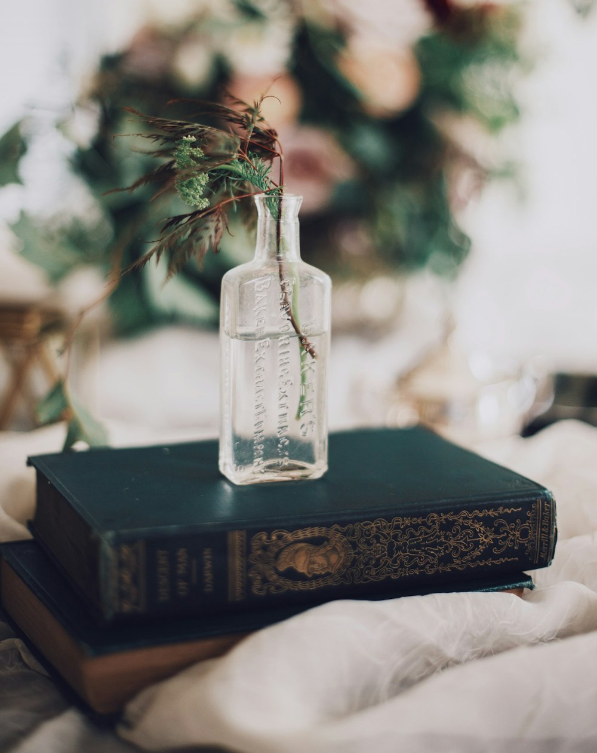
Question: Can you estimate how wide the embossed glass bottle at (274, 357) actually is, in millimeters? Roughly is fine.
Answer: approx. 47 millimeters

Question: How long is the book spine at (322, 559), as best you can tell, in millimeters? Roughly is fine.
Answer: approx. 190 millimeters

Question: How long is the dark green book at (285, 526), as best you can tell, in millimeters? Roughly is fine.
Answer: approx. 224 millimeters

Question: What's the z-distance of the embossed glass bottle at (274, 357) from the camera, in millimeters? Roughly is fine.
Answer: approx. 533 millimeters

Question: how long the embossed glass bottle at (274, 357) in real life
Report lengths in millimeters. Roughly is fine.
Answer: approx. 127 millimeters

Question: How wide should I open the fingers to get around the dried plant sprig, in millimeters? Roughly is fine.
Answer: approx. 73 millimeters

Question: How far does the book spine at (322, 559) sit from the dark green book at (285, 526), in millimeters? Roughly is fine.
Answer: approx. 23 millimeters

